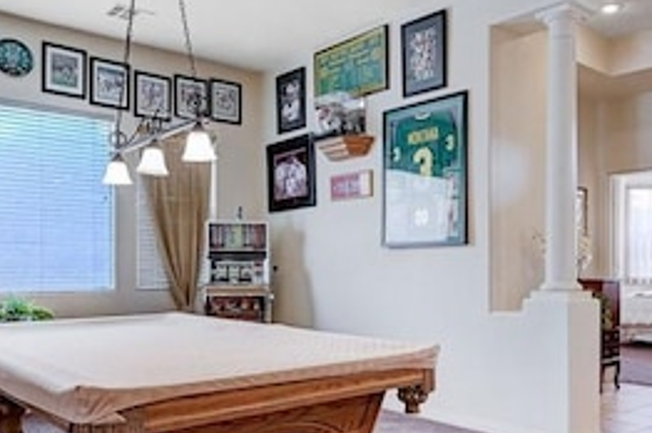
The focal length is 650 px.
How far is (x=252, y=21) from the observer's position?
5063mm

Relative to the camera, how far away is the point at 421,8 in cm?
466

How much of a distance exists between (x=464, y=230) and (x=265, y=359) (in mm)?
2357

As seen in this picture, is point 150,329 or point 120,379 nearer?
point 120,379

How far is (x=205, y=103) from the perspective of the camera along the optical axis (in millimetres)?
6039

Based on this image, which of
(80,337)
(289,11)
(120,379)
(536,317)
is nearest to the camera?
(120,379)

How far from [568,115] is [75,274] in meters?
3.81

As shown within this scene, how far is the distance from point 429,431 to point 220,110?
138 inches

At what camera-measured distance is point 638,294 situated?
26.5 ft

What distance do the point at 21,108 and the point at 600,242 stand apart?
5.44 metres

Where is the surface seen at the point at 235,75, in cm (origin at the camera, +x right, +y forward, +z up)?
(-77, 626, 124)

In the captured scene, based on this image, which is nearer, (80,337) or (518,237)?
(80,337)

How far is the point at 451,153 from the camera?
434 centimetres

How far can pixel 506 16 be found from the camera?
4.04 meters

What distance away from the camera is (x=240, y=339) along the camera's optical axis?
2.80 m

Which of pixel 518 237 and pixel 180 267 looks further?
pixel 180 267

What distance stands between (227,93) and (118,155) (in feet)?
9.30

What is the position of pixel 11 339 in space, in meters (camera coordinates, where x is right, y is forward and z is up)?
(-1.31, 2.95, -0.54)

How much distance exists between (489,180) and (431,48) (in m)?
1.05

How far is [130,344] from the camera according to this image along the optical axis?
108 inches

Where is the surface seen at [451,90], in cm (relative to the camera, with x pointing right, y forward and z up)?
(87, 440, 83)

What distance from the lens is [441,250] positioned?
4426mm

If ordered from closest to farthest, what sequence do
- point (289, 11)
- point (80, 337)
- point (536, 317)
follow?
1. point (80, 337)
2. point (536, 317)
3. point (289, 11)
